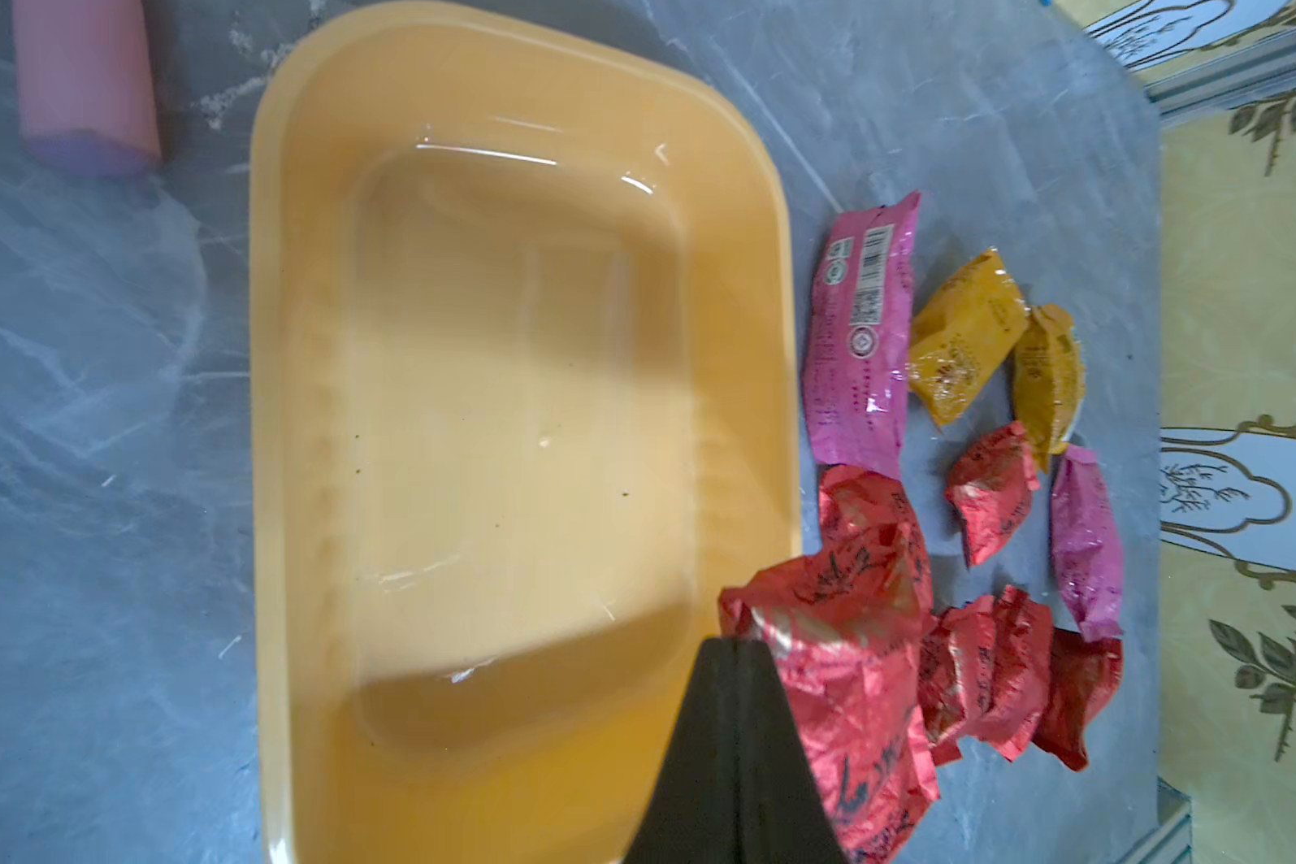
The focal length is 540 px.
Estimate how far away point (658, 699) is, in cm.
23.2
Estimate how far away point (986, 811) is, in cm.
39.2
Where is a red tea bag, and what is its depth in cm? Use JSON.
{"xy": [993, 483], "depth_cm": 35.4}
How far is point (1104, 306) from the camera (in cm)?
52.6
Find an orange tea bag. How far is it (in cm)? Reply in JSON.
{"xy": [966, 330], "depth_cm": 33.9}
